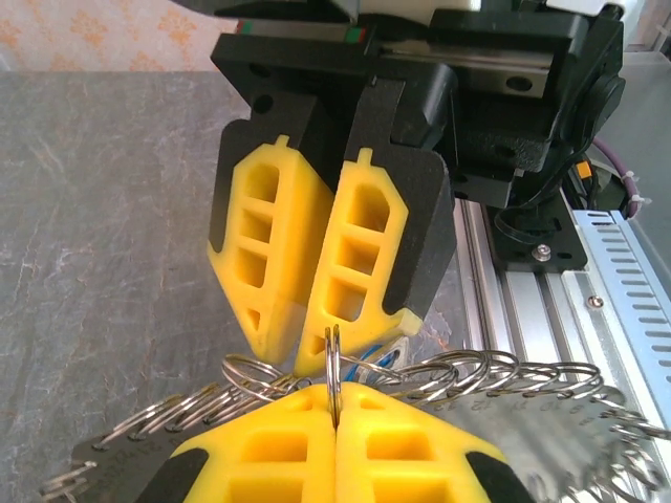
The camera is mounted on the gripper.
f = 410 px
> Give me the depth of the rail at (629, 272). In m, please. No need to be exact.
0.32 m
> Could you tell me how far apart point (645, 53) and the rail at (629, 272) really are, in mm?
424 mm
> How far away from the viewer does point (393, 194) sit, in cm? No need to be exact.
10 cm
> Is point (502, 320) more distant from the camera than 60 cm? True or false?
false
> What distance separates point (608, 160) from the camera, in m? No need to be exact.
0.41 m
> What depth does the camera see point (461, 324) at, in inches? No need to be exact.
12 in
